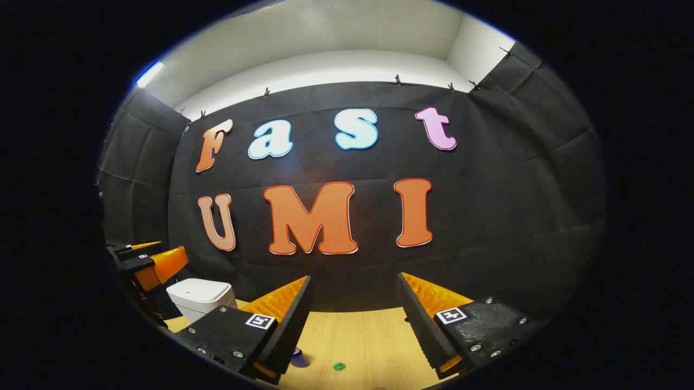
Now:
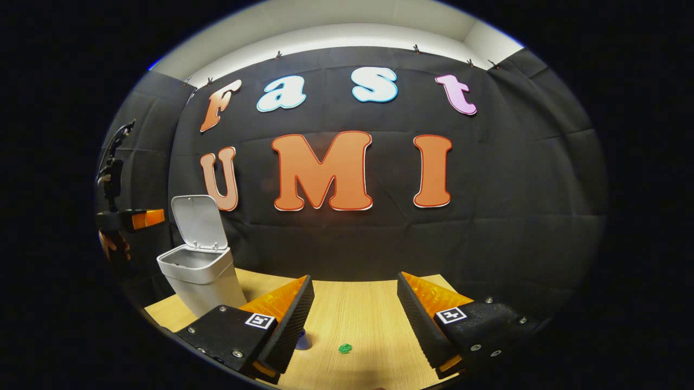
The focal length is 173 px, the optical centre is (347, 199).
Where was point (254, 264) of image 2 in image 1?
[252, 298]
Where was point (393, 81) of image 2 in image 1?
[374, 124]
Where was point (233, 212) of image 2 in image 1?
[231, 252]
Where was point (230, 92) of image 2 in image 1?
[222, 132]
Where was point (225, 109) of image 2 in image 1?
[218, 151]
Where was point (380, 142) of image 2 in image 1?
[362, 190]
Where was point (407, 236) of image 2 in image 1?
[393, 272]
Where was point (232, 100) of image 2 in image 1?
[224, 142]
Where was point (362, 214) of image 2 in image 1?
[350, 256]
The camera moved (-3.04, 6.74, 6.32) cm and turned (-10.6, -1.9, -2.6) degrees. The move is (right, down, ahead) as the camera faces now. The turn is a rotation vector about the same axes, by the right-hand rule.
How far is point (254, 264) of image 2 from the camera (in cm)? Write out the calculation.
Match in image 1: (252, 298)
Lens distortion: too large to triangulate
Depth by eye ≈ 68.4 cm
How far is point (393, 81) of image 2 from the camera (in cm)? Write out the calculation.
Match in image 1: (374, 124)
Lens distortion: too large to triangulate
Depth by eye ≈ 54.2 cm
